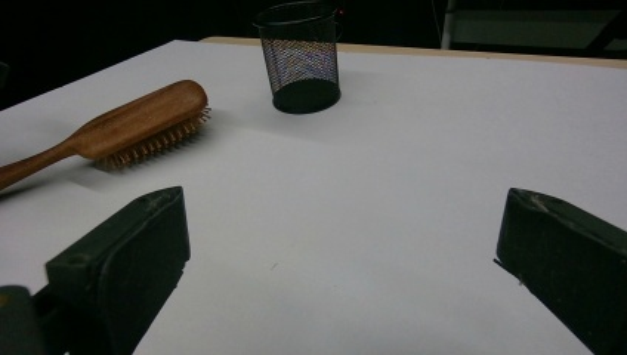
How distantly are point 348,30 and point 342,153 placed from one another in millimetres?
1719

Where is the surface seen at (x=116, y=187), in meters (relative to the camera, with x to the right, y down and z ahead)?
(-0.180, 0.009, 0.293)

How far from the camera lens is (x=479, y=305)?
17.1cm

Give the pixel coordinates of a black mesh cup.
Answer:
(299, 62)

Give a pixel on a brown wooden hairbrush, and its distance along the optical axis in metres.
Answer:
(139, 114), 0.304 metres

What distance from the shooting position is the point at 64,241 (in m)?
0.245

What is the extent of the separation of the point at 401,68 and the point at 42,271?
42.4 centimetres

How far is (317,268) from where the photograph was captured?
202mm

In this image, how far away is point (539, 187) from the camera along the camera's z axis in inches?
9.17

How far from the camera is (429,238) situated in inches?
8.24

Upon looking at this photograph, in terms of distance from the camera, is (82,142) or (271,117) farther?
(271,117)

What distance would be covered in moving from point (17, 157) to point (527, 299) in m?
0.490

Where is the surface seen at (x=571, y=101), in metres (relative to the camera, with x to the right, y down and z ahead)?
(0.257, -0.075, 0.317)

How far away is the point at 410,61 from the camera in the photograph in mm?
440

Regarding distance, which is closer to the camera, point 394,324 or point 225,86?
point 394,324

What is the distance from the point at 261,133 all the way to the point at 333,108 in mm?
87

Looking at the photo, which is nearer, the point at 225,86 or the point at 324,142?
the point at 324,142

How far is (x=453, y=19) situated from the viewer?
151.3cm

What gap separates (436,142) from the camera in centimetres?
29.0
